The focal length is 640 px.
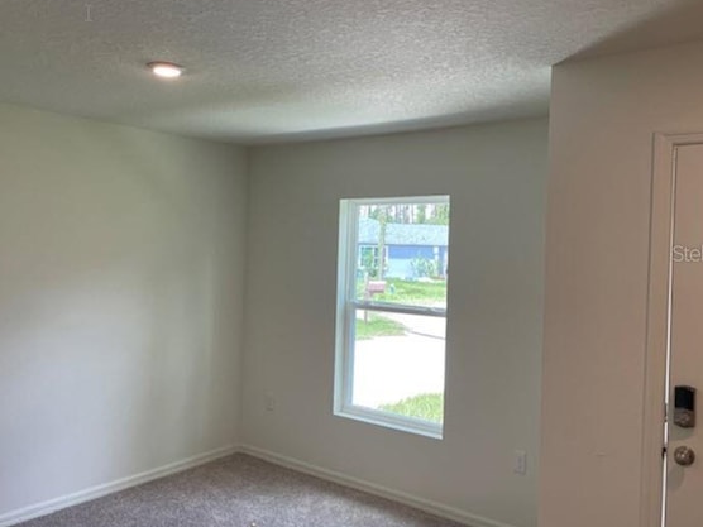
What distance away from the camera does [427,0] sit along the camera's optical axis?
1.79 m

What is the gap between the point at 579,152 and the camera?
230 cm

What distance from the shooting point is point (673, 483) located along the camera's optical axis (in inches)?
84.1

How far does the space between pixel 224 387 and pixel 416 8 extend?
136 inches

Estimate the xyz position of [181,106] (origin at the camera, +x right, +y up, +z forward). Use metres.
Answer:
(-0.88, 0.82, 3.33)

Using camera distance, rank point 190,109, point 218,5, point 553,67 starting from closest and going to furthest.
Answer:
1. point 218,5
2. point 553,67
3. point 190,109

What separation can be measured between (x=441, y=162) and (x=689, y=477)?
7.12 ft

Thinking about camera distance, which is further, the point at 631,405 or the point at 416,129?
the point at 416,129

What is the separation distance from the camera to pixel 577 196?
230 cm

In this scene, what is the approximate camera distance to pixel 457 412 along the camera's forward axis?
12.1 feet

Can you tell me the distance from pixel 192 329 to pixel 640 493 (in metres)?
3.10

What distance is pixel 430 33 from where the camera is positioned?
6.81 feet

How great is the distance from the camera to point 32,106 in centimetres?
346

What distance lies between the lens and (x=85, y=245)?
3.79 meters

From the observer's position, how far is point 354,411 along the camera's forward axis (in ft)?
14.0

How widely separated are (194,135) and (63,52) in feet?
6.00

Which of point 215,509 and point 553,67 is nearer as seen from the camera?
point 553,67

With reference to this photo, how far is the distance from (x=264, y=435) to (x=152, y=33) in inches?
126

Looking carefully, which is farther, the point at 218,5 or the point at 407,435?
the point at 407,435

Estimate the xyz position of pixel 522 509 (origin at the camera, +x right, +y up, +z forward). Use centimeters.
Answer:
(92, -133, 345)

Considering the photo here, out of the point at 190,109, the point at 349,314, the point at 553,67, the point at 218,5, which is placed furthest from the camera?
the point at 349,314

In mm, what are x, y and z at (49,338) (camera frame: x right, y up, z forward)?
(-1696, -419, 3638)

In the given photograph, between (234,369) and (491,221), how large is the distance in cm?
228
